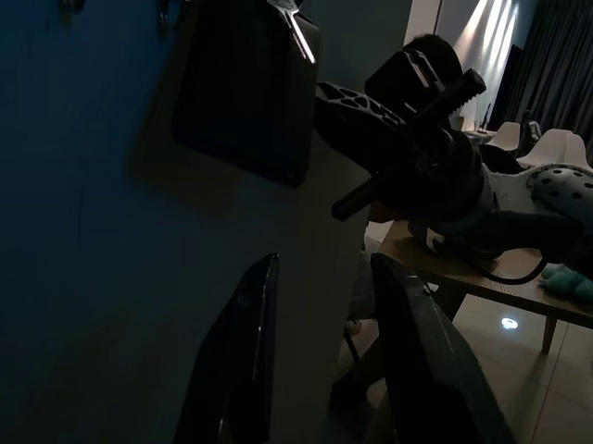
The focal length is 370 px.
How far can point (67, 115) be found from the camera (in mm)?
172

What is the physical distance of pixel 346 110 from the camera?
8.24 inches

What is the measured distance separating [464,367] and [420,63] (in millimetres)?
242

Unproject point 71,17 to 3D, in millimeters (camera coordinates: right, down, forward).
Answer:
(-101, -89, 159)

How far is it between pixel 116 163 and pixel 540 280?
63.5 cm

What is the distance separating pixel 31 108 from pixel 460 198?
0.777ft

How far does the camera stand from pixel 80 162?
0.184 meters

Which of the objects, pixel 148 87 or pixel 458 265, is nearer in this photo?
pixel 148 87

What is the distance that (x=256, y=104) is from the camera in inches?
6.61

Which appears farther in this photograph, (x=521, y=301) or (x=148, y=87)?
(x=521, y=301)

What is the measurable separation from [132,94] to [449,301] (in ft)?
2.102

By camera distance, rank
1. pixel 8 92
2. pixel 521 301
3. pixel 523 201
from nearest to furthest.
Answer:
pixel 8 92 < pixel 523 201 < pixel 521 301

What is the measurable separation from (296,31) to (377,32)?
0.178 metres

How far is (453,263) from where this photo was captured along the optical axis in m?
0.633

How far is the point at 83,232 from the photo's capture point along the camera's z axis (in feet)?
0.642

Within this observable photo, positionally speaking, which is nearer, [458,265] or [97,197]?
[97,197]

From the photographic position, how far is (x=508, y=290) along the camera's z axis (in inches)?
22.39

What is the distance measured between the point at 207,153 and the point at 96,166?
0.228 ft

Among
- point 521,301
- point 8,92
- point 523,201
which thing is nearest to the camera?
point 8,92

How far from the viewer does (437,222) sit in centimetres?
26.4

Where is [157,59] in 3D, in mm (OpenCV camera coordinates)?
(-78, -86, 194)

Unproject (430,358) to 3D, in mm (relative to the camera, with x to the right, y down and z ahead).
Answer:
(23, 25, 69)

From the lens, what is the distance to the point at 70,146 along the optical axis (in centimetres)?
17.8
